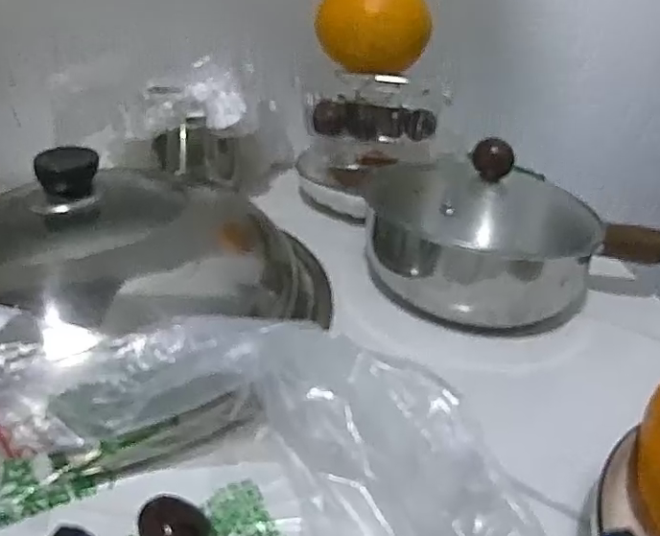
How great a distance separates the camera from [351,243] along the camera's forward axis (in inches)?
18.50

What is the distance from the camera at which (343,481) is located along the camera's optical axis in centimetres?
20.5

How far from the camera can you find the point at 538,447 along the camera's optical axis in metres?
0.28

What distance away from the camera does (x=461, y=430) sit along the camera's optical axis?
0.680 feet

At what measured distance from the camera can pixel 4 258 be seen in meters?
0.30

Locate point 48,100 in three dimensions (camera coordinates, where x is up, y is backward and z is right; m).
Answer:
(0.187, -0.554, -0.292)

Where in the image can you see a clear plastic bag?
(441,500)

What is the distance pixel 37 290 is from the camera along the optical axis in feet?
0.93

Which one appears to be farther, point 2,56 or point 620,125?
point 620,125

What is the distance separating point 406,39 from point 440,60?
183mm

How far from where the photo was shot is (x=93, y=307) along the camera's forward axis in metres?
0.29

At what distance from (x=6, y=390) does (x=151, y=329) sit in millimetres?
67

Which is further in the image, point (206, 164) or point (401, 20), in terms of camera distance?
point (206, 164)

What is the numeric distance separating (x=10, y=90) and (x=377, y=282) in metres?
0.44

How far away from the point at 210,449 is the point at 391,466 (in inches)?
3.92

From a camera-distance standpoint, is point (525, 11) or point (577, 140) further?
point (577, 140)

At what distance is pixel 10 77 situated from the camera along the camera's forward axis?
0.53 metres

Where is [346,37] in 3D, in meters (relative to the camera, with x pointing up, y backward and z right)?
(0.183, -0.440, 0.012)
